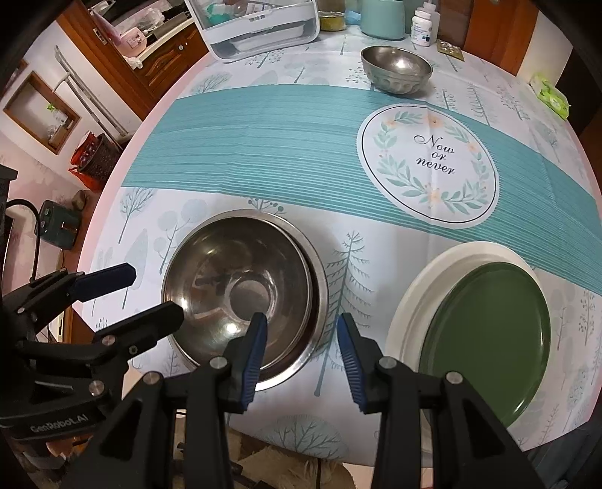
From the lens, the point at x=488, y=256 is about 7.0 inches away.
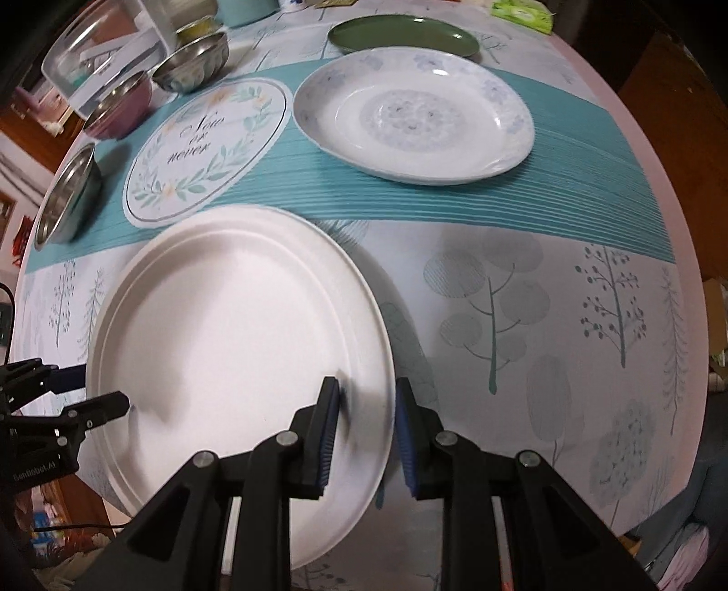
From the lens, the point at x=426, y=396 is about 5.6 inches away.
